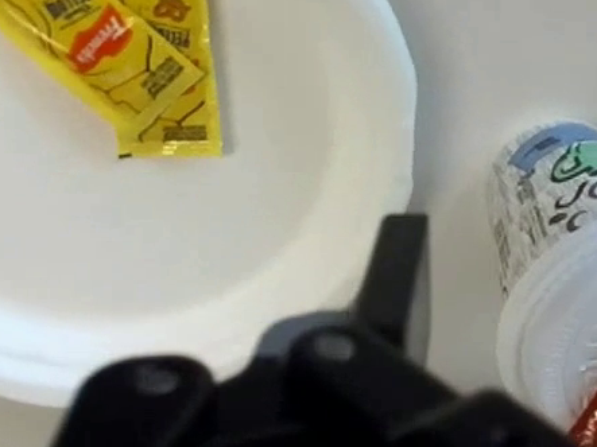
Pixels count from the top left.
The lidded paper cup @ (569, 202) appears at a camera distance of 0.32m.
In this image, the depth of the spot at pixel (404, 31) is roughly 0.37m.
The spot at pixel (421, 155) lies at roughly 0.40m from the camera.
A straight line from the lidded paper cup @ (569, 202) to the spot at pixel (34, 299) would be 0.22m long.
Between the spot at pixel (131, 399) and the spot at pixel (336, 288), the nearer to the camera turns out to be the spot at pixel (131, 399).
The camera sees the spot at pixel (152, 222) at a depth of 0.41m.
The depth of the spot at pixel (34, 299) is 0.42m.
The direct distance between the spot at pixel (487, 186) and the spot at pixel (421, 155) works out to 0.03m.
